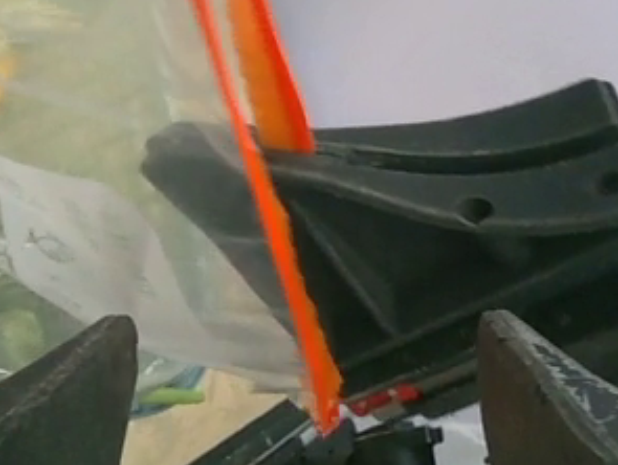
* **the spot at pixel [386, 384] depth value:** 21.9 cm
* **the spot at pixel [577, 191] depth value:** 19.2 cm
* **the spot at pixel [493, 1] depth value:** 81.0 cm
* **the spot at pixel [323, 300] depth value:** 22.3 cm
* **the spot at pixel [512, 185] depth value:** 19.8 cm
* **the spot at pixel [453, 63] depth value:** 84.4 cm
